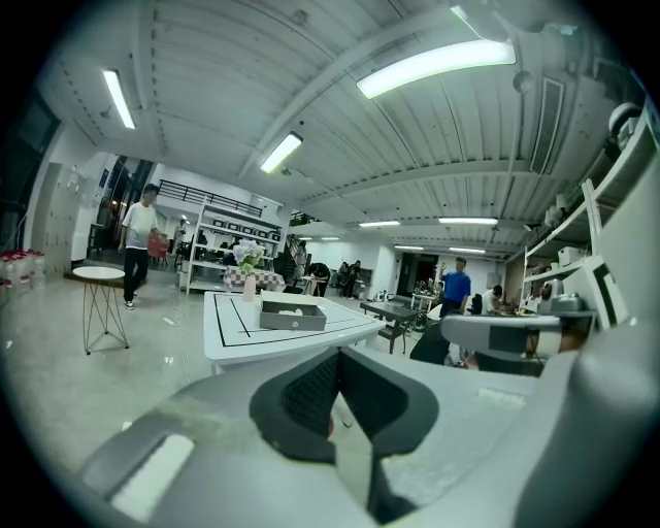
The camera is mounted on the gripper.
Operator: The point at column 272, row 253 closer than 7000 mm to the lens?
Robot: yes
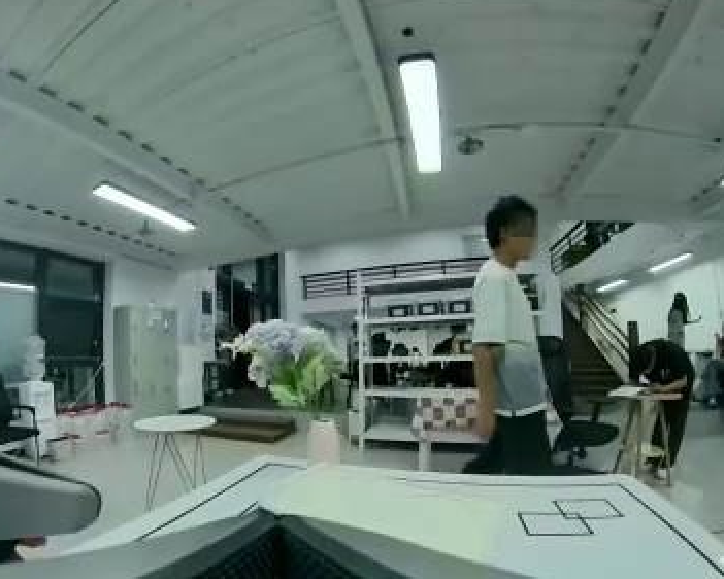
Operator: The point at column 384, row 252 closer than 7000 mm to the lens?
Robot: yes
